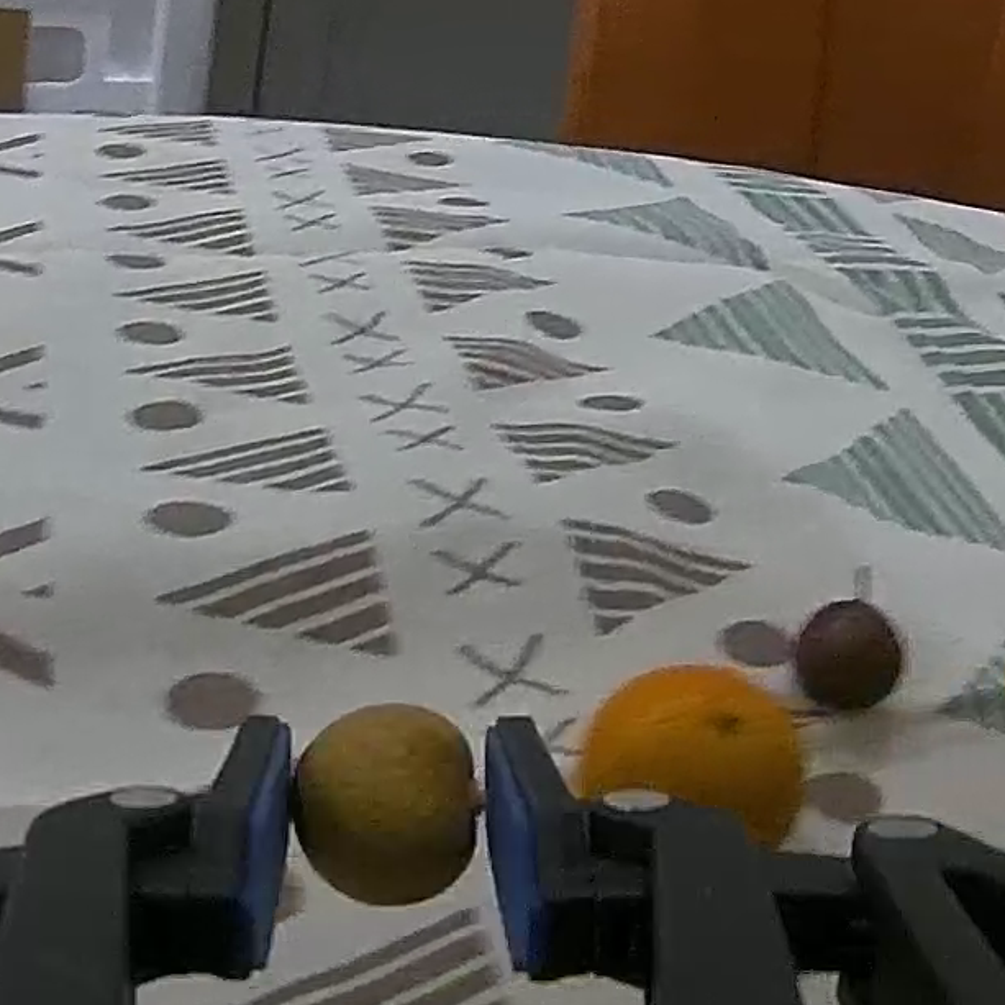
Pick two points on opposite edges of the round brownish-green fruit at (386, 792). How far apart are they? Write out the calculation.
Real size ~ 2.3 cm
Edge pixels: (386, 705), (386, 905)
Size in pixels = 905 - 705 = 200 px
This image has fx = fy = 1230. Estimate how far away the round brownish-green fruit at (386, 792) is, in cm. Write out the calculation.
Distance = focal length * real size / size in pixels = 1230 * 2.3 / 200 = 14.1 cm
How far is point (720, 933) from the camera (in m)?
0.080
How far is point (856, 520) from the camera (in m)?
0.318
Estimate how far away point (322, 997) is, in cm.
18.5
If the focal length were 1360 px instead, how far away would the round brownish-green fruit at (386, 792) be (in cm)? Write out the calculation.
Distance = focal length * real size / size in pixels = 1360 * 2.3 / 200 = 15.6 cm
